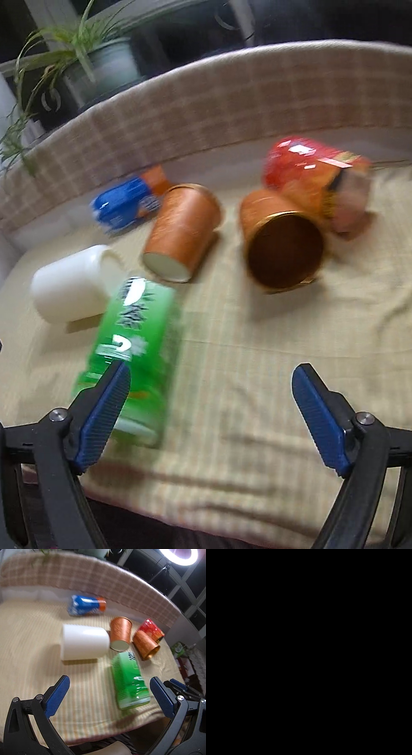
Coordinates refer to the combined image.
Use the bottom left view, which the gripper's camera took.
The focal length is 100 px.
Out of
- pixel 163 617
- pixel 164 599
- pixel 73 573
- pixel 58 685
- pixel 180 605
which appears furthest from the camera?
pixel 180 605

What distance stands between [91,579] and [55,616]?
176 millimetres

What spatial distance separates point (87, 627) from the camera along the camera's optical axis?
0.188 metres

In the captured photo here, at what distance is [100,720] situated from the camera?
15.8cm

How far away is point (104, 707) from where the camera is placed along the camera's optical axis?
0.178 metres

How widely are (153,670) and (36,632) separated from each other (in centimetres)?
37.7

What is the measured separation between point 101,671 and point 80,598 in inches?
8.69

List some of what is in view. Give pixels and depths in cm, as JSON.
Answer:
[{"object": "green tea bottle", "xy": [128, 680], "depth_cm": 17.5}, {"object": "blue snack bag", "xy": [86, 604], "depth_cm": 27.5}, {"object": "red snack bag", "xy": [152, 630], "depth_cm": 32.2}, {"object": "white cup", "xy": [84, 642], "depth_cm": 17.4}, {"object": "checked padded ledge", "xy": [92, 579], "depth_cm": 26.5}]

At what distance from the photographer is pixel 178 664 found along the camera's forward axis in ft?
1.949

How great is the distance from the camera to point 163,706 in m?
0.067

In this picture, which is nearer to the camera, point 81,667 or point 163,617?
point 81,667

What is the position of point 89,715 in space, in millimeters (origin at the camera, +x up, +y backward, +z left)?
(-122, -158, 28)

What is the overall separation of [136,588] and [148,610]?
0.135m

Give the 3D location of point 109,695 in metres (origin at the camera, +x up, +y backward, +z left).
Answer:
(-0.095, -0.200, -0.014)

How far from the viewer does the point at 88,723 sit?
147 millimetres

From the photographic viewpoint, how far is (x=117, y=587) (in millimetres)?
298

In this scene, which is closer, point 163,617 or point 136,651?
point 136,651

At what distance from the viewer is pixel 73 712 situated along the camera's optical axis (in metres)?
0.151
